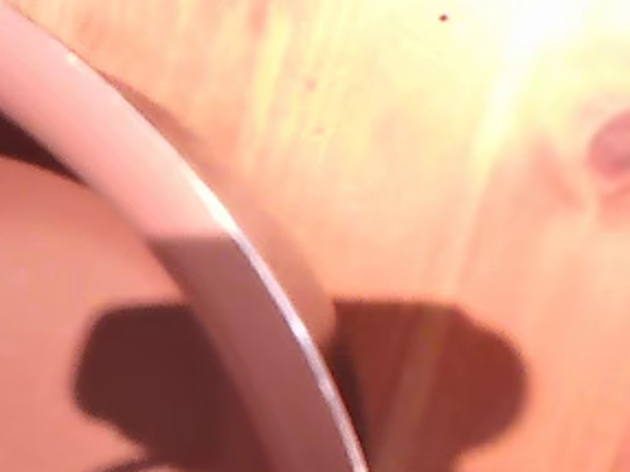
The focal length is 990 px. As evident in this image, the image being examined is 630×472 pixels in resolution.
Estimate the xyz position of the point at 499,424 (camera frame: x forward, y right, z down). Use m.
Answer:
(0.205, 0.039, 0.039)

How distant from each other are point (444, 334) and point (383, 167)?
0.120 feet

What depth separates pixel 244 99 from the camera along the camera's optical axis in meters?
0.203

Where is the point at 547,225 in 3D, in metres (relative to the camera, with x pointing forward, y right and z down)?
(0.200, 0.046, -0.002)

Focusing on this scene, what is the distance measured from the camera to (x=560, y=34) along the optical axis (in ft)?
0.645

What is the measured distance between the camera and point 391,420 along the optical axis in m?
0.207

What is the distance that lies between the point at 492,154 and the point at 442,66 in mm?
20

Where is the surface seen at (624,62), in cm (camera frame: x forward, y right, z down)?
(19.6, 5.9, -3.3)

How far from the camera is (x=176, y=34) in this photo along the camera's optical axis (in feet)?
0.668

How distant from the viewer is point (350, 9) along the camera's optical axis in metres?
0.200

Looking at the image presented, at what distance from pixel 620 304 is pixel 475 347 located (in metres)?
0.030

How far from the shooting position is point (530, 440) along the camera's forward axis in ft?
0.672

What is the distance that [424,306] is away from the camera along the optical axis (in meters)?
0.204

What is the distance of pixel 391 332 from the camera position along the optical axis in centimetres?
20.5

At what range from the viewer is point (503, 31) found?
197mm
